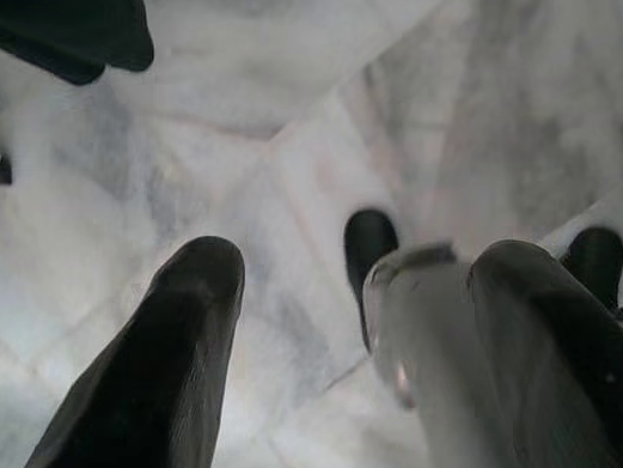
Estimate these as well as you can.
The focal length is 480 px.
Prompt: Give me the depth of the marble floor at (299, 78). [inches]
Response: 22.9

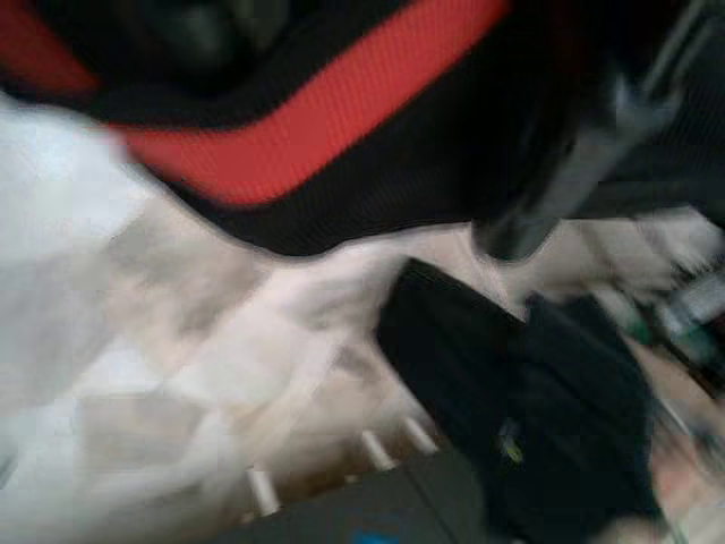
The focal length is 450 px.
Prompt: Give me the depth of the surface at (433, 404). [inches]
Response: 38.7

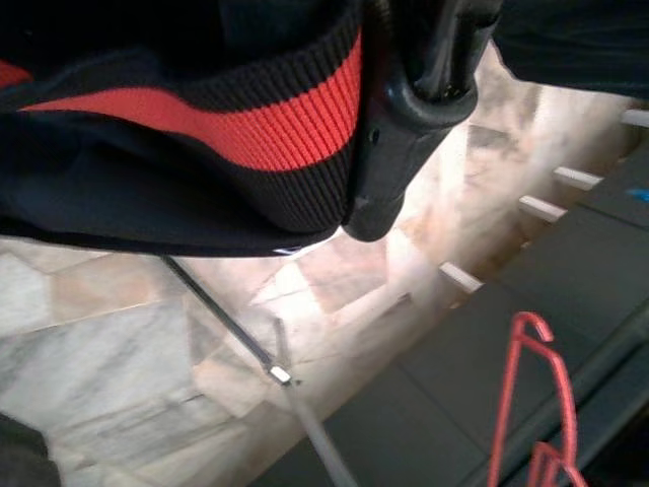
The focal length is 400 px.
Prompt: Give me the depth of the surface at (29, 361). [inches]
Response: 30.8

